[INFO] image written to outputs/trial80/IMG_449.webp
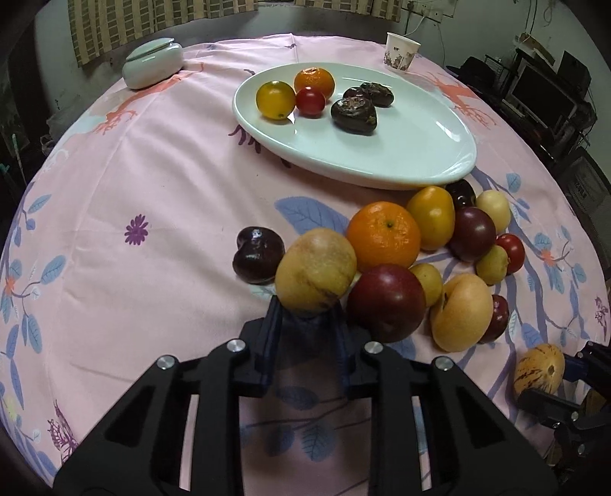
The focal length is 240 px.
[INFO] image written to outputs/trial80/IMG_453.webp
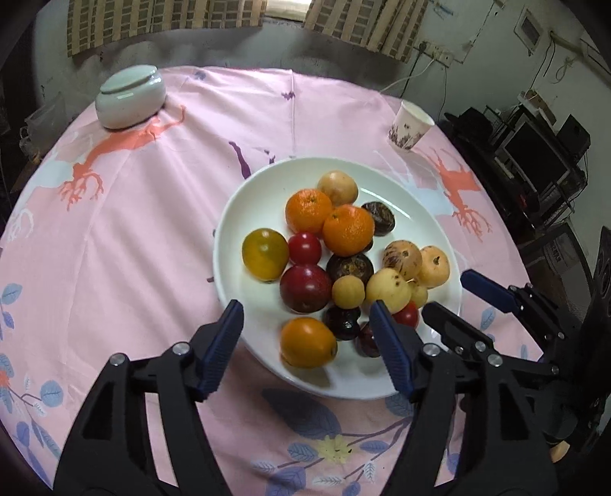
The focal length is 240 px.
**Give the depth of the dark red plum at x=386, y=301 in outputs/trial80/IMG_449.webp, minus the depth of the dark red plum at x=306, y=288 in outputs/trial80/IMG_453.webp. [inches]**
-3.1 in

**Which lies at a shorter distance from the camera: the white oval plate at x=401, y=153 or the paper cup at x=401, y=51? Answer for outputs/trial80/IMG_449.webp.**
the white oval plate

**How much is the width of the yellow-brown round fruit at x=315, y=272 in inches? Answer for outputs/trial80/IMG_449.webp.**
1.2 in

